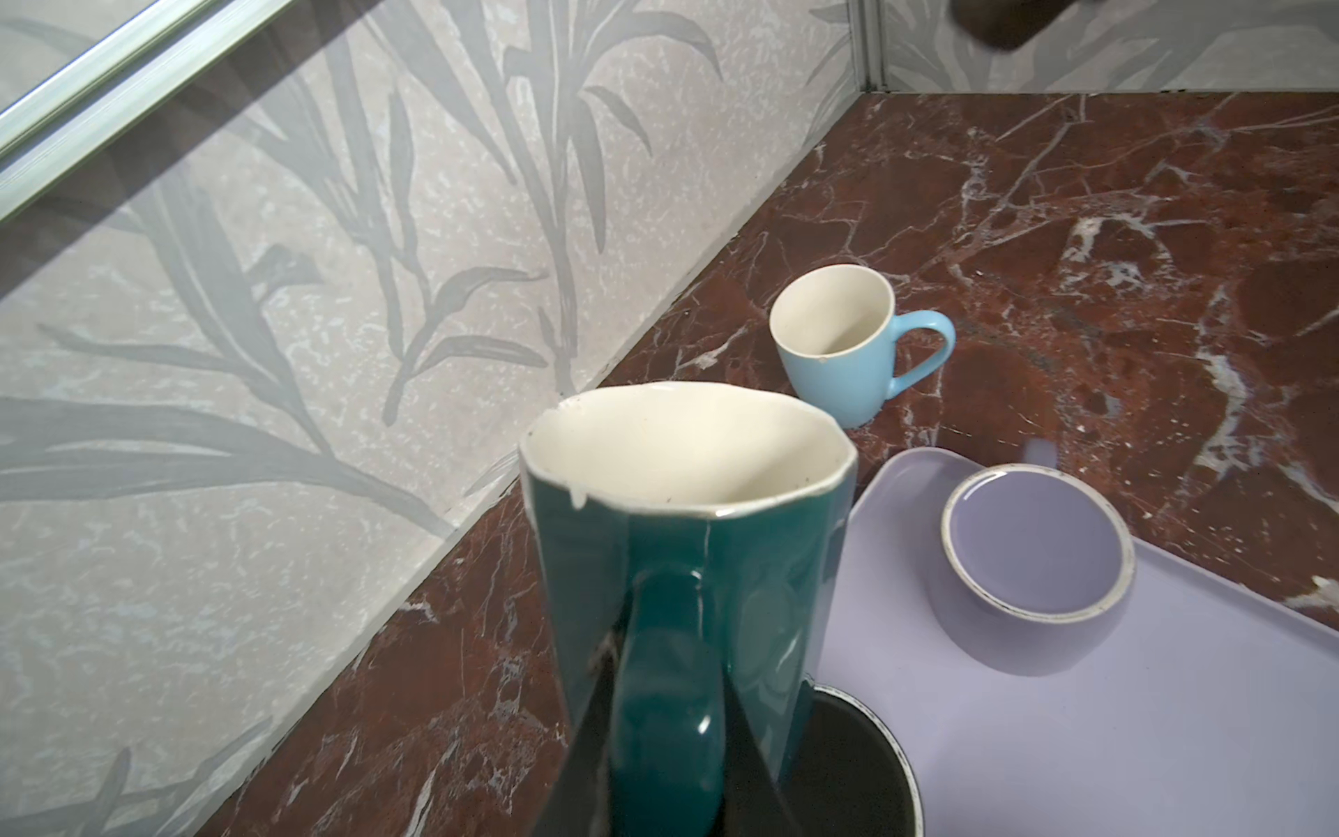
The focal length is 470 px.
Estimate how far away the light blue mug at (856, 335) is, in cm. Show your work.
Real size ~ 11.3 cm
Endpoints: (809, 273), (900, 392)
Apparent size = sqrt((900 - 809)**2 + (392 - 273)**2) = 150 px
Depth = focal length * real size / apparent size = 470 * 11.3 / 150 = 35.4 cm
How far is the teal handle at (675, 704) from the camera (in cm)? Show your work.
Real size ~ 1.6 cm
Endpoints: (613, 704), (723, 704)
Apparent size = 723 - 613 = 110 px
Depth = focal length * real size / apparent size = 470 * 1.6 / 110 = 6.8 cm
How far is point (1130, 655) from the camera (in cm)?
25.1
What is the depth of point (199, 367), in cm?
35.8
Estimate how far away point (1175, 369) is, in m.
0.316
